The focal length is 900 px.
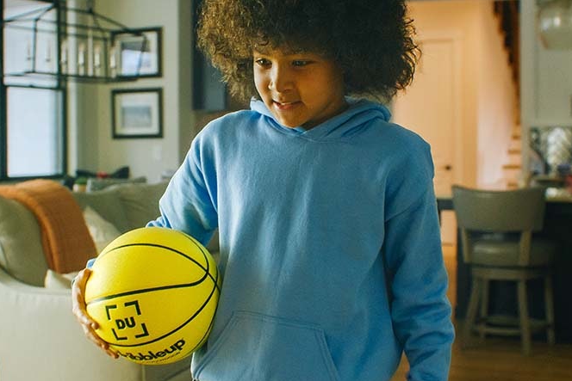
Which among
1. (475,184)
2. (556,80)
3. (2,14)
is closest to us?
(2,14)

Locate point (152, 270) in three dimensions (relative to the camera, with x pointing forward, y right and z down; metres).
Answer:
(1.24, -0.18, 0.11)

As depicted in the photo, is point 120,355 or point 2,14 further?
point 2,14

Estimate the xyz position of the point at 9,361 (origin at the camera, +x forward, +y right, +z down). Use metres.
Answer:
(3.11, -0.97, 0.60)

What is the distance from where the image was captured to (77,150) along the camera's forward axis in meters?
7.05

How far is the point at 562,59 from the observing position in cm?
806

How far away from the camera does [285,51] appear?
123cm

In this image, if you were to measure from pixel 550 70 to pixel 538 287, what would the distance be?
10.9 feet

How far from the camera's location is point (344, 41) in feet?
4.07

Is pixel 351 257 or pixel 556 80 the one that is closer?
pixel 351 257

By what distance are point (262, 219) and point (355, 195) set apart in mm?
132

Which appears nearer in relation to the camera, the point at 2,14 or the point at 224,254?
the point at 224,254

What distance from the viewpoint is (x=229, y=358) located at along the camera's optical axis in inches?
47.9

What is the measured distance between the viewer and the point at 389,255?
1.25 meters

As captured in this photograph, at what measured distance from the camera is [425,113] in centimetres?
1012

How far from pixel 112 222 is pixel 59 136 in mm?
2610

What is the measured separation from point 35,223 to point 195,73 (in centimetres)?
344

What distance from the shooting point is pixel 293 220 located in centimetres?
121

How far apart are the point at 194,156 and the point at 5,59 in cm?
526

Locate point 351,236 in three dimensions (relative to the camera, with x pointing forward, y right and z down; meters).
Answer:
(1.20, 0.09, 0.06)

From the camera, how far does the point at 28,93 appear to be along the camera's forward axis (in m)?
6.59

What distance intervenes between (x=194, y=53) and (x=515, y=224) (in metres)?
3.08

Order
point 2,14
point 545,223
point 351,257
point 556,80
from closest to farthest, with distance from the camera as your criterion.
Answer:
point 351,257
point 545,223
point 2,14
point 556,80
